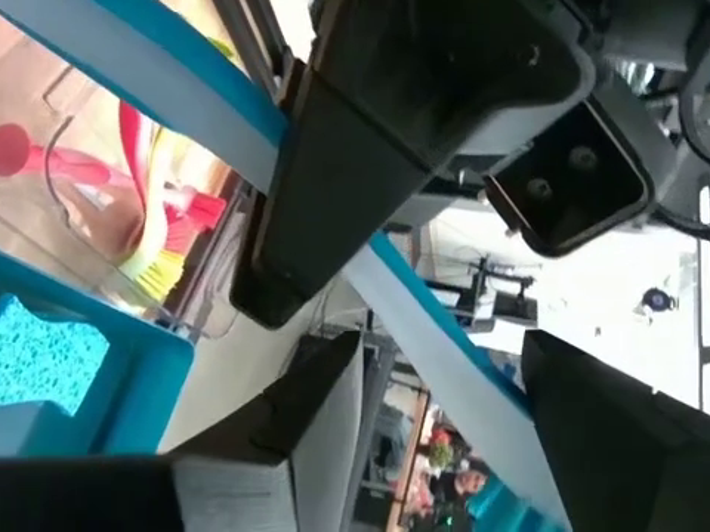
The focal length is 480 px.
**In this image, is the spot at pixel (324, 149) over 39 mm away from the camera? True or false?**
true

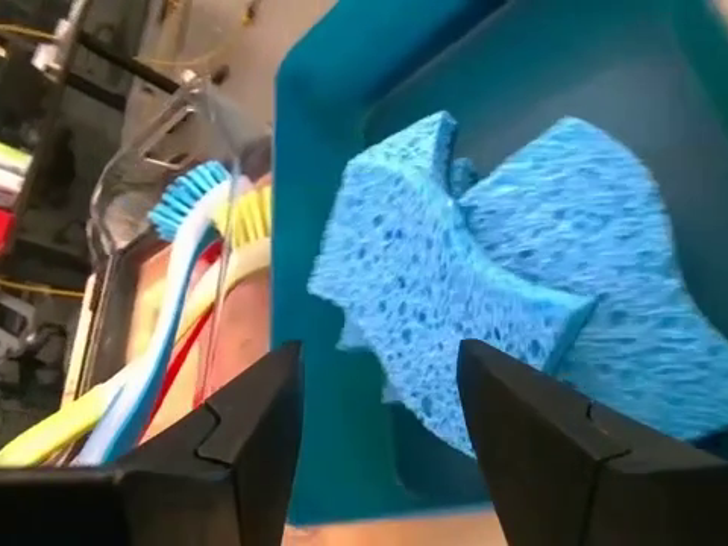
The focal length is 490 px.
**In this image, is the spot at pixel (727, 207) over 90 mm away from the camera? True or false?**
true

